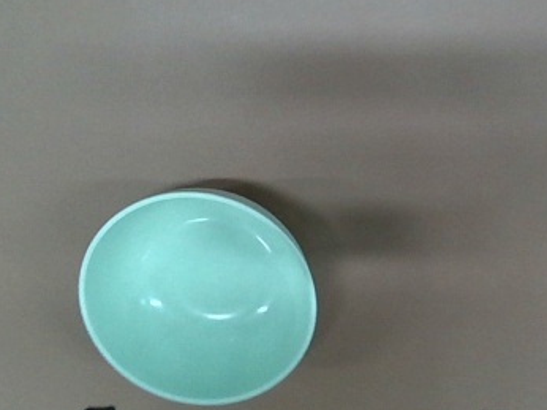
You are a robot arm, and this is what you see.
depth at the green bowl at column 199, row 307: 40.4 centimetres
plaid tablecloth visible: 0
